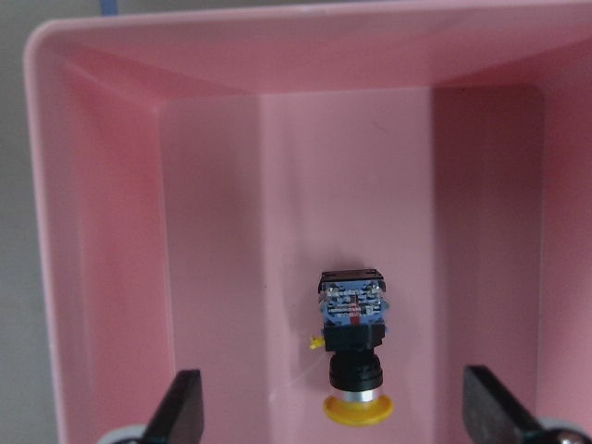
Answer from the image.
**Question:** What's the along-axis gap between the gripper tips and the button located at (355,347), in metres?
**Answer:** Something like 0.054 m.

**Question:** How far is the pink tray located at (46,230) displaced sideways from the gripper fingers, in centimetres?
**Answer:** Roughly 10.5 cm to the left for the pink tray located at (46,230).

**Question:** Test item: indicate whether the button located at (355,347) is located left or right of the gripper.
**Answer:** Right.

